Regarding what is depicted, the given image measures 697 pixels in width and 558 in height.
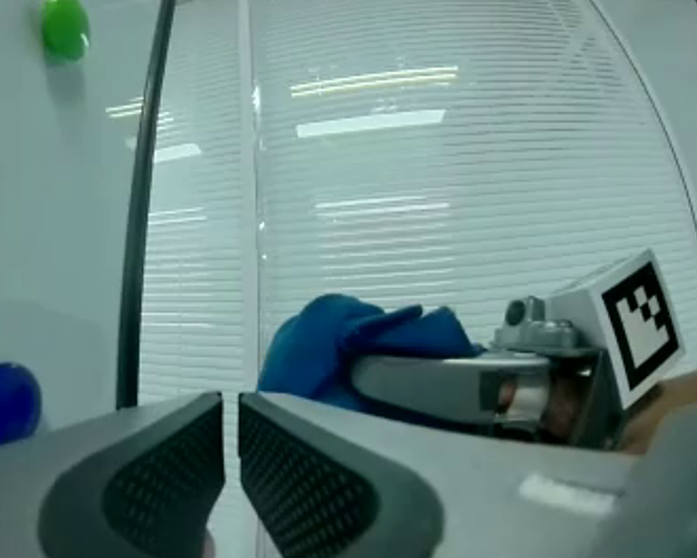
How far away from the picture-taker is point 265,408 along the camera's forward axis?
97mm

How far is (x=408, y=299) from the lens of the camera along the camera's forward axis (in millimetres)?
643

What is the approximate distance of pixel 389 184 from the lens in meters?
0.666

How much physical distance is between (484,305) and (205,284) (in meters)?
0.558

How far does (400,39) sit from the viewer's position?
706mm

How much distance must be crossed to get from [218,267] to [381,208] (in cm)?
35.9

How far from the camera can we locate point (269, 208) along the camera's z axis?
656 mm

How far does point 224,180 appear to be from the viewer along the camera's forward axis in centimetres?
65.5

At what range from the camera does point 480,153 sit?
676 millimetres

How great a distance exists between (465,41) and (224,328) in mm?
898

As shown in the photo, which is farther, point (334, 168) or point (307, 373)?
point (334, 168)

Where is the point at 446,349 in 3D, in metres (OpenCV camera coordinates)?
(0.047, 0.034, 0.161)

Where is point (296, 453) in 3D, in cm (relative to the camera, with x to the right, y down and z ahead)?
(-1.1, 4.7, 8.3)

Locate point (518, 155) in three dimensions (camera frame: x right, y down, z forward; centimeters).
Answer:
(38.1, -24.9, 67.7)

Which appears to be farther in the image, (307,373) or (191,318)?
(191,318)

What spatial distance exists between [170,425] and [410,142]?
71.0cm

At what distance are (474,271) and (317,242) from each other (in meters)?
0.311

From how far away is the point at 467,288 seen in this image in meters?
0.649

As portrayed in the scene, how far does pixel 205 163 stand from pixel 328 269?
0.379 meters

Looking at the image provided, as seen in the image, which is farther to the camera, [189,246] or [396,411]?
[189,246]

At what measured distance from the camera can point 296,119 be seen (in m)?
0.680
